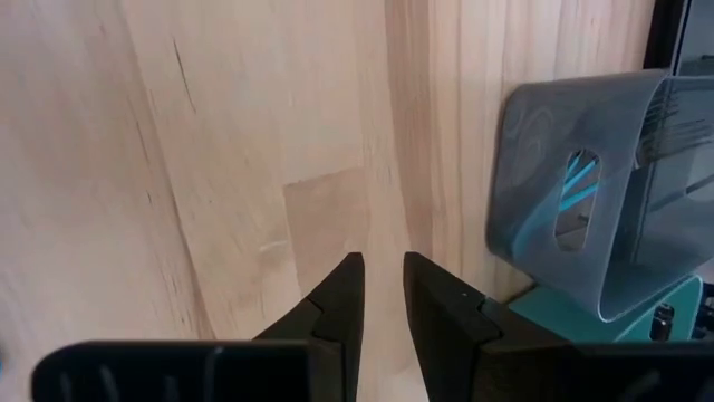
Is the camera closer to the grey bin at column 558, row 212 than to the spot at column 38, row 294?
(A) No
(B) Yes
A
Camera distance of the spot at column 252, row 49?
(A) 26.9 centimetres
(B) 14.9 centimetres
B
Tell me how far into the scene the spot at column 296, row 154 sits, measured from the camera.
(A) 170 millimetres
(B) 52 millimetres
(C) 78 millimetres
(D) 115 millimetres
A
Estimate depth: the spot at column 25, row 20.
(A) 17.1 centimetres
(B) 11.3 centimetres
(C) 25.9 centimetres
B
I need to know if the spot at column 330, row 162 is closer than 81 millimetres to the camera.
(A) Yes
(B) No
B
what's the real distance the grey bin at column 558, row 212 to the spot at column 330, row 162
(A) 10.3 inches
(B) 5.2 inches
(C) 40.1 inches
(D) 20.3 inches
B
